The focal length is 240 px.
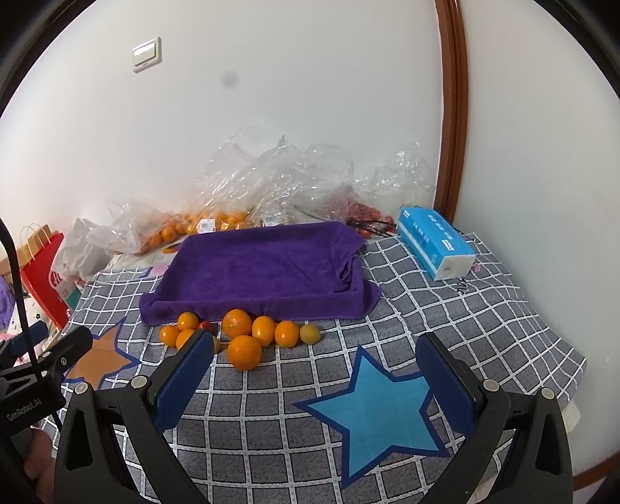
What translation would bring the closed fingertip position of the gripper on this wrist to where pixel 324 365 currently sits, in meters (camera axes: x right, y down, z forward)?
(0.011, 0.084, 0.140)

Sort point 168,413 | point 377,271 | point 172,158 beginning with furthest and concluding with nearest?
1. point 172,158
2. point 377,271
3. point 168,413

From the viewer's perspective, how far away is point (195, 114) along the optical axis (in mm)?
444

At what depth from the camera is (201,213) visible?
20.48 inches

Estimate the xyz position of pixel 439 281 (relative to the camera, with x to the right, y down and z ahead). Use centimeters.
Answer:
(21.3, 3.0, 36.5)

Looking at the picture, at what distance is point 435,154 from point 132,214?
78.7 centimetres

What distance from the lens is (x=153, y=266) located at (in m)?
0.442

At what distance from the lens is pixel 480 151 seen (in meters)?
0.445

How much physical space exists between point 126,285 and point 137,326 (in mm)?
155

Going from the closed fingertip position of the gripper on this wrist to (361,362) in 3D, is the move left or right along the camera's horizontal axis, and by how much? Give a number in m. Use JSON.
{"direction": "right", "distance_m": 0.057}

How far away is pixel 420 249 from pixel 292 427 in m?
0.344

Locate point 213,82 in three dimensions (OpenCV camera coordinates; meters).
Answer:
(-0.236, -0.427, 0.404)

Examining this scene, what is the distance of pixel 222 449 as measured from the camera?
0.178 m

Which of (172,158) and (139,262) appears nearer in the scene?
(139,262)

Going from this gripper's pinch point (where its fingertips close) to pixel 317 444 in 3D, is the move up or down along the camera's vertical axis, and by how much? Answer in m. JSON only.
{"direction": "down", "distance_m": 0.142}

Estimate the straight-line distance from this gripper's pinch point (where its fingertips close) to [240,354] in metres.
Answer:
0.162

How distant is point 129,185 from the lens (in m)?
0.507

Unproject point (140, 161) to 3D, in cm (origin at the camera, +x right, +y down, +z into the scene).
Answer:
(-47.0, -27.8, 47.9)

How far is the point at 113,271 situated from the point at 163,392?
55.8cm

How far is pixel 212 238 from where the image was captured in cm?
46.3

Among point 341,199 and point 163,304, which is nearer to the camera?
point 163,304

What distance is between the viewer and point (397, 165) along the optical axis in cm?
50.5

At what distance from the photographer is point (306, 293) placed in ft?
1.194

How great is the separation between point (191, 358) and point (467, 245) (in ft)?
1.393

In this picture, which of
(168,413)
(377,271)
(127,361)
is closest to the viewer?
(168,413)

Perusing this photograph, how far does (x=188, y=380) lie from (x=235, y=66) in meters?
0.606

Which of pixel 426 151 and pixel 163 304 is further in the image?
pixel 426 151
